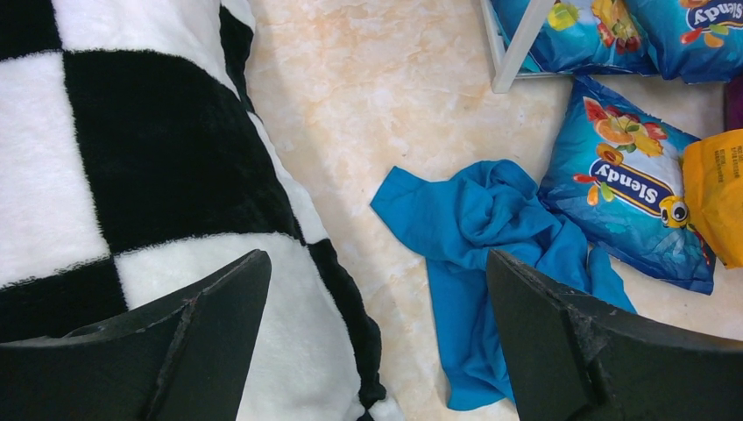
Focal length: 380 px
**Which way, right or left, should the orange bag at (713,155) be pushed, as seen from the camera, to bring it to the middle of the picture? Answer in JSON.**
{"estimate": "left"}

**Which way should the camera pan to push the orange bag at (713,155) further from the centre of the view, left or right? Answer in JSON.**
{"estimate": "left"}

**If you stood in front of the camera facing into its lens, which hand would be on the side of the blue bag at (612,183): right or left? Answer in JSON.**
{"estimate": "left"}

